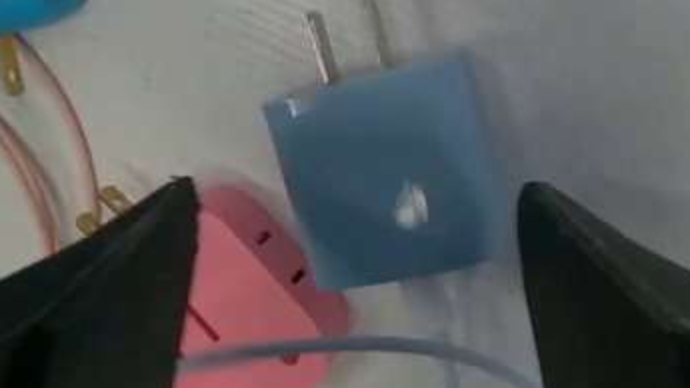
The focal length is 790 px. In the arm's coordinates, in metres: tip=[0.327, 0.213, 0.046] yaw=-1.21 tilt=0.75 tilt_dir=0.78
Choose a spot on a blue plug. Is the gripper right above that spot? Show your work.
Blue plug: pixel (385, 159)
Where the gripper would land: (377, 184)
Gap right in the picture ≈ 0.001 m
Gap up in the picture ≈ 0.006 m
Picture right, in the arm's axes = (cos(yaw), sin(yaw)) = (cos(-1.21), sin(-1.21)) = (0.353, -0.936)
Picture up, in the arm's axes = (-sin(yaw), cos(yaw)) = (0.936, 0.353)
Move = gap right × picture right + gap up × picture up = 0.001 × (0.353, -0.936) + 0.006 × (0.936, 0.353) = (0.006, 0.001) m
New position = tip + move = (0.327, 0.213) + (0.006, 0.001) = (0.333, 0.214) m
Length of the move = √(0.006² + 0.001²) = 0.006 m
Lined up (within 0.02 m)? 0.006 < 0.02, so yes
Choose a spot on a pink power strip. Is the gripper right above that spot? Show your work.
Pink power strip: pixel (253, 295)
Where the gripper would land: (377, 184)
Gap right in the picture ≈ -0.036 m
Gap up in the picture ≈ -0.035 m
Picture right, in the arm's axes = (cos(yaw), sin(yaw)) = (cos(-1.21), sin(-1.21)) = (0.353, -0.936)
Picture up, in the arm's axes = (-sin(yaw), cos(yaw)) = (0.936, 0.353)
Move = gap right × picture right + gap up × picture up = -0.036 × (0.353, -0.936) + (-0.035) × (0.936, 0.353) = (-0.045, 0.021) m
New position = tip + move = (0.327, 0.213) + (-0.045, 0.021) = (0.282, 0.234) m
Length of the move = √((-0.045)² + 0.021²) = 0.050 m
Lined up (within 0.02 m)? 0.050 ≥ 0.02, so no
